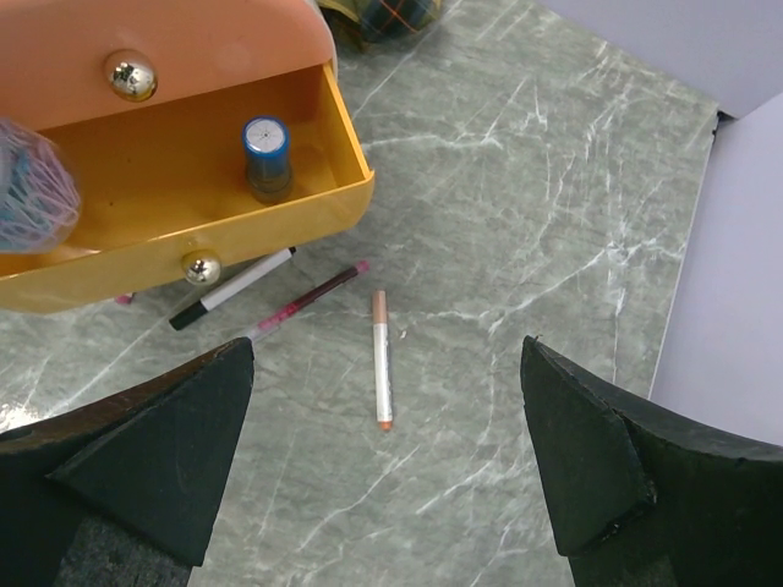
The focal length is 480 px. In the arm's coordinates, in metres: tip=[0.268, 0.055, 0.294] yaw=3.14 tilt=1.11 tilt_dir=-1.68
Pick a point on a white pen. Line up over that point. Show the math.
White pen: at (379, 300)
Where the gripper would land: (334, 382)
Error right in the image ~ 0.039 m
Error up in the image ~ 0.073 m
Image right, in the arm's axes = (cos(yaw), sin(yaw)) = (cos(3.14), sin(3.14)) = (-1.000, 0.002)
Image up, in the arm's axes = (-sin(yaw), cos(yaw)) = (-0.002, -1.000)
Move = error right * image right + error up * image up = 0.039 * (-1.000, 0.002) + 0.073 * (-0.002, -1.000) = (-0.039, -0.073) m
New position = tip + move = (0.268, 0.055) + (-0.039, -0.073) = (0.229, -0.018) m
Length of the move = sqrt((-0.039)**2 + (-0.073)**2) = 0.083 m
Already lined up (within 0.02 m)? 0.083 >= 0.02, so no
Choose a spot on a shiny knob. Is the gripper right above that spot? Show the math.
Shiny knob: at (131, 76)
Where the gripper would land: (334, 382)
Error right in the image ~ -0.110 m
Error up in the image ~ 0.132 m
Image right, in the arm's axes = (cos(yaw), sin(yaw)) = (cos(3.14), sin(3.14)) = (-1.000, 0.002)
Image up, in the arm's axes = (-sin(yaw), cos(yaw)) = (-0.002, -1.000)
Move = error right * image right + error up * image up = -0.110 * (-1.000, 0.002) + 0.132 * (-0.002, -1.000) = (0.110, -0.132) m
New position = tip + move = (0.268, 0.055) + (0.110, -0.132) = (0.378, -0.077) m
Length of the move = sqrt(0.110**2 + (-0.132)**2) = 0.172 m
Lined up (within 0.02 m)? 0.172 >= 0.02, so no
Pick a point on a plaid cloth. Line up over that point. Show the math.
Plaid cloth: at (360, 21)
Where the gripper would land: (334, 382)
Error right in the image ~ 0.010 m
Error up in the image ~ 0.327 m
Image right, in the arm's axes = (cos(yaw), sin(yaw)) = (cos(3.14), sin(3.14)) = (-1.000, 0.002)
Image up, in the arm's axes = (-sin(yaw), cos(yaw)) = (-0.002, -1.000)
Move = error right * image right + error up * image up = 0.010 * (-1.000, 0.002) + 0.327 * (-0.002, -1.000) = (-0.011, -0.327) m
New position = tip + move = (0.268, 0.055) + (-0.011, -0.327) = (0.257, -0.272) m
Length of the move = sqrt((-0.011)**2 + (-0.327)**2) = 0.327 m
Already lined up (within 0.02 m)? 0.327 >= 0.02, so no
